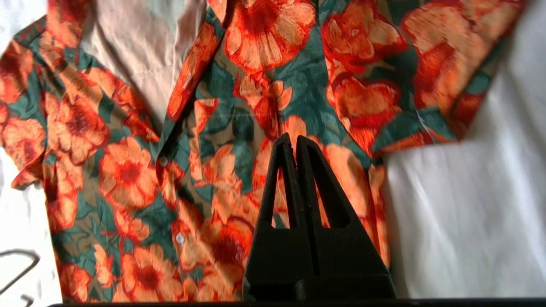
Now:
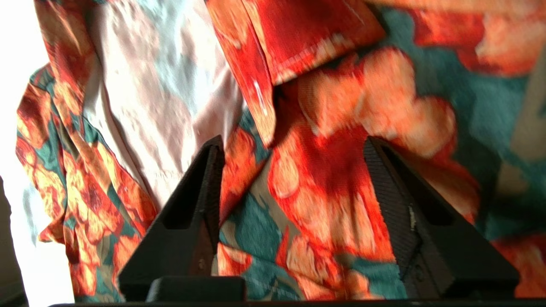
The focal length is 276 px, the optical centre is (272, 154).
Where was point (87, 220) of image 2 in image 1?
[70, 148]
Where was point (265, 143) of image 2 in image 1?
[221, 22]
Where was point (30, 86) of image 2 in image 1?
[12, 43]
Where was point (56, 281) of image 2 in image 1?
[22, 237]
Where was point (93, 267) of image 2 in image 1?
[74, 193]
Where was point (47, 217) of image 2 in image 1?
[16, 170]
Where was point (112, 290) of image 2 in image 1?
[96, 203]
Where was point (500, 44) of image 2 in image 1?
out of view
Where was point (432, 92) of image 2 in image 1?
out of view
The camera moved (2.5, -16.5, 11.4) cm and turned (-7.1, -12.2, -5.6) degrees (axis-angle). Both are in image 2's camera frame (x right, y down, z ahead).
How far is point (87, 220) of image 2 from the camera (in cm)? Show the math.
Same point in image 1: (70, 148)
Lens distortion: small
Without the rotation = (70, 148) rotated by (7.1, 12.2, 5.6) degrees = (150, 101)
Parallax in y = 101 − 220 = -119 px
Pixels from centre = 101 − 154 = -53 px
Depth = (focal length × move down − pixels from centre × move ahead) / parallax = (276 × (-16.5) − (-53) × 11.4) / (-119) = (-4554 − (-604.2)) / (-119) = -3949.8 / (-119) = 33.2 cm
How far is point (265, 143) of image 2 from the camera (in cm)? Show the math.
Same point in image 1: (221, 22)
Lens distortion: small
Without the rotation = (221, 22) rotated by (7.1, 12.2, 5.6) degrees = (294, -23)
Parallax in y = -23 − 143 = -166 px
Pixels from centre = -23 − 154 = -177 px
Depth = (focal length × move down − pixels from centre × move ahead) / parallax = (276 × (-16.5) − (-177) × 11.4) / (-166) = (-4554 − (-2017.8)) / (-166) = -2536.2 / (-166) = 15.3 cm
